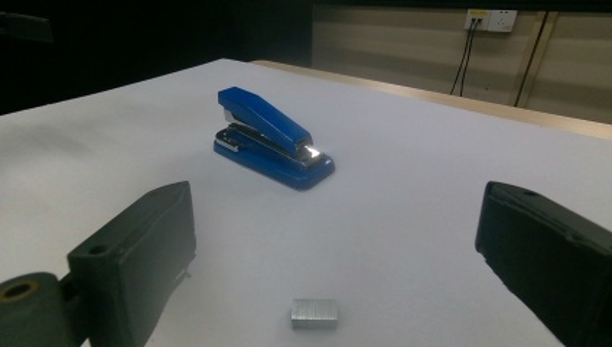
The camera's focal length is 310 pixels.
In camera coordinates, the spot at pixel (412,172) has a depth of 28.1 centimeters.
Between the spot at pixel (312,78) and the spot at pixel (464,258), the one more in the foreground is the spot at pixel (464,258).
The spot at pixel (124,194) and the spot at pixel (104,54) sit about 67.1 centimeters from each other.
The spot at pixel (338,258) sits 20.4 centimeters from the camera.
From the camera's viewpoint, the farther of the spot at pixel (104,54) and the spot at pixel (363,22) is the spot at pixel (363,22).
